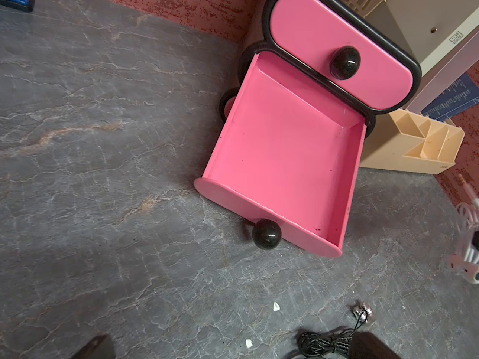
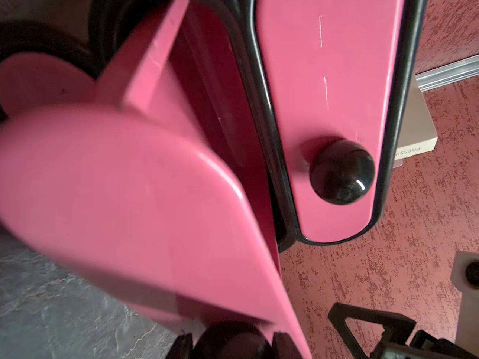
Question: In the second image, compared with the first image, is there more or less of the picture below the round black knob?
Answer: less

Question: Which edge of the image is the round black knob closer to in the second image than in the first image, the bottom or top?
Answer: bottom

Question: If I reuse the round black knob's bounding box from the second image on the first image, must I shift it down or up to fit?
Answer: up

